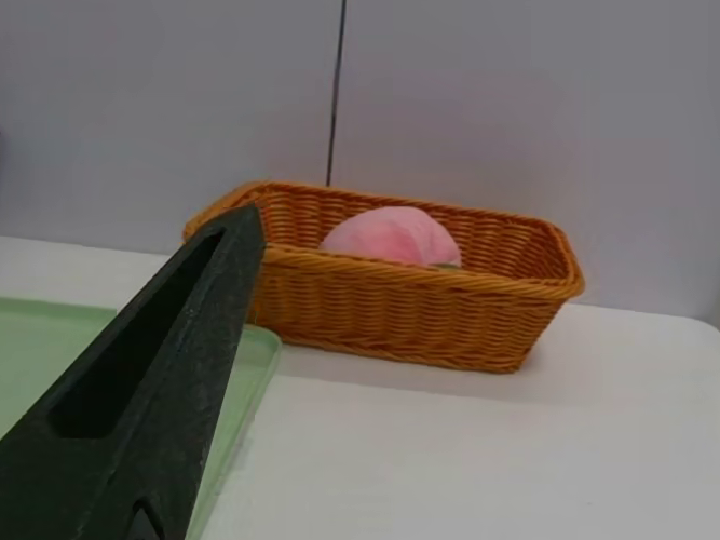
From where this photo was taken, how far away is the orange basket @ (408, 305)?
50.4 centimetres
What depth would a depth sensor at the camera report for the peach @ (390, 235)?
53.6 centimetres
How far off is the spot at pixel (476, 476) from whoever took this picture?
40.7 centimetres
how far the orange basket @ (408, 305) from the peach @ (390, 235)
6.1 centimetres
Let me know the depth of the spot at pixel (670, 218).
65.0 centimetres
